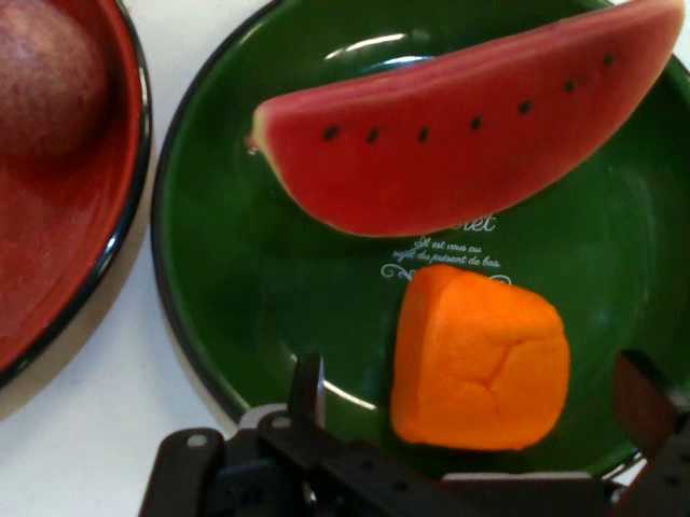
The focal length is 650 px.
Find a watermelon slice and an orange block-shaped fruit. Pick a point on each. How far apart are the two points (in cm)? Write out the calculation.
Watermelon slice: at (453, 141), depth ≈ 22.8 cm
Orange block-shaped fruit: at (480, 361), depth ≈ 20.7 cm
Gap across the image ≈ 7.4 cm
Depth gap = 22.8 - 20.7 = 2.1 cm
Straight-line distance = sqrt(gap across the image^2 + depth gap^2) = sqrt(7.4^2 + 2.1^2) = 7.7 cm
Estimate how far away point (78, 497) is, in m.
0.246
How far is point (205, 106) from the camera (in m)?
0.259
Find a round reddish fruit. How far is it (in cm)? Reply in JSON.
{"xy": [43, 75], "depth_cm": 24.1}
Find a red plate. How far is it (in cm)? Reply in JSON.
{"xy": [54, 238], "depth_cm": 27.3}
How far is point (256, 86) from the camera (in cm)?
27.4
